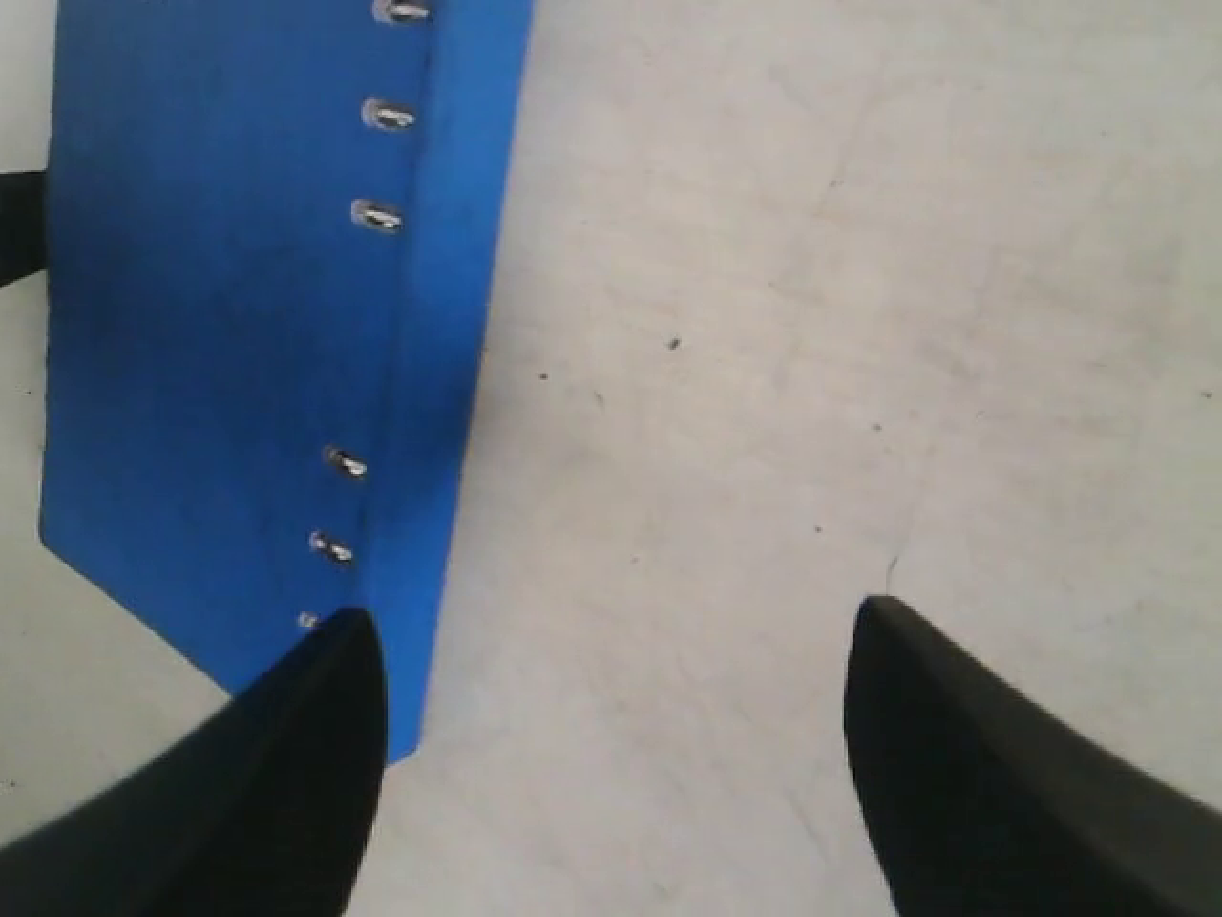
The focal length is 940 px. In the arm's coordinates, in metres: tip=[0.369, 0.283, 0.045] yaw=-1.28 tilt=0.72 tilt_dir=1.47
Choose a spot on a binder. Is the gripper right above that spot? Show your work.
Binder: pixel (231, 287)
Where the gripper would land: (795, 602)
Offset right in the picture ≈ -0.130 m
Offset up in the picture ≈ 0.053 m
Picture right, in the arm's axes = (cos(yaw), sin(yaw)) = (cos(-1.28), sin(-1.28)) = (0.287, -0.958)
Picture up, in the arm's axes = (-sin(yaw), cos(yaw)) = (0.958, 0.287)
Move = offset right * picture right + offset up * picture up = -0.130 * (0.287, -0.958) + 0.053 * (0.958, 0.287) = (0.013, 0.140) m
Target = tip + move = (0.369, 0.283) + (0.013, 0.140) = (0.382, 0.423) m
Length of the move = sqrt(0.013^2 + 0.140^2) = 0.141 m
Lined up (within 0.02 m)? 0.141 >= 0.02, so no
